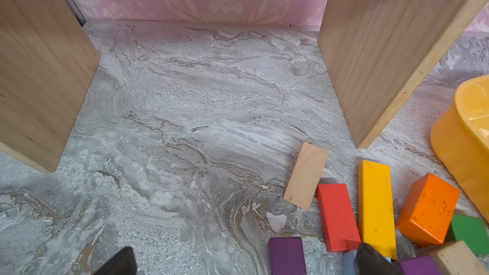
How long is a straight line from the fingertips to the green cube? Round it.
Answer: about 24 cm
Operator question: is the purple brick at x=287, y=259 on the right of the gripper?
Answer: yes
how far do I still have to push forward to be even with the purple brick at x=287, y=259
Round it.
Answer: about 6 cm
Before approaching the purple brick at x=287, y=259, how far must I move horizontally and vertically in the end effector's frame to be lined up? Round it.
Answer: right: 4 cm, then down: 9 cm
